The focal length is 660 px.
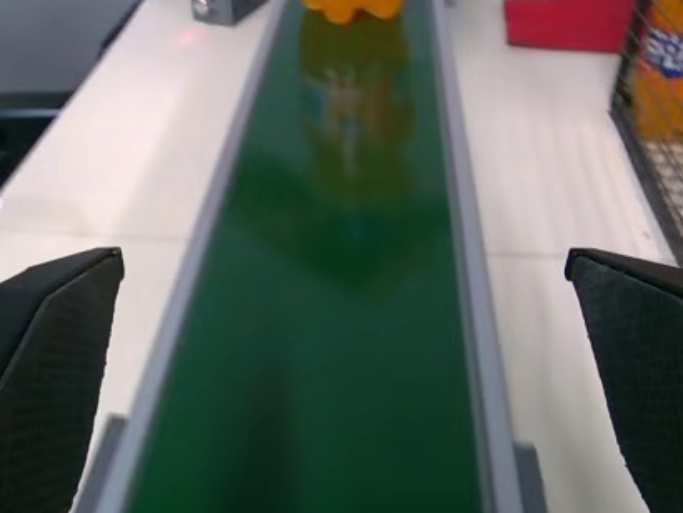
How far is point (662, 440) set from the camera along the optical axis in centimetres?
8.3

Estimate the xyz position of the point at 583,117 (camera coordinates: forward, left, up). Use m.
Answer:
(0.405, -0.145, 0.084)

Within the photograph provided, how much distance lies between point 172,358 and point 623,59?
1.073ft

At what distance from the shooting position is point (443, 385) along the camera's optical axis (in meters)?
0.172

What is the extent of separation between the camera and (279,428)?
165 mm

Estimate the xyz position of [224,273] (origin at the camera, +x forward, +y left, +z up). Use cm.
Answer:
(20.5, 3.7, -0.5)

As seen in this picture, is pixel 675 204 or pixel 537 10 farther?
pixel 537 10

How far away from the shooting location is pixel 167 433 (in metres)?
0.164

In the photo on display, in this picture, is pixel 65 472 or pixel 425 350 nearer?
pixel 65 472

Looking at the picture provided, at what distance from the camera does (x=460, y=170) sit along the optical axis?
0.242 metres

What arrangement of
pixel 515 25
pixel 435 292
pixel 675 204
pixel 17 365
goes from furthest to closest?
pixel 515 25 > pixel 675 204 > pixel 435 292 > pixel 17 365

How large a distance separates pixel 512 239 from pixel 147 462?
0.219 metres

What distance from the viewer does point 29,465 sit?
66mm

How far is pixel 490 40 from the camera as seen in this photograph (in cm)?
48.0

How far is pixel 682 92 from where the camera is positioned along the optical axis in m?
0.355

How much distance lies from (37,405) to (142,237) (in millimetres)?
283

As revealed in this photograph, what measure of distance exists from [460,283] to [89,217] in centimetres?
23.8

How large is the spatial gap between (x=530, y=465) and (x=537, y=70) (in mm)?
349

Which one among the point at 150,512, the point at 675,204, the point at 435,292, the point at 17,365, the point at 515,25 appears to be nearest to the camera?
the point at 17,365

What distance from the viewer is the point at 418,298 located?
0.194 metres

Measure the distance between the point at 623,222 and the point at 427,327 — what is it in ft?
0.628

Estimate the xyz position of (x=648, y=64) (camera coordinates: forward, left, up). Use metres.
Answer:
(0.359, -0.163, 0.103)

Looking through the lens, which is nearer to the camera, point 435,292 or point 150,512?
point 150,512
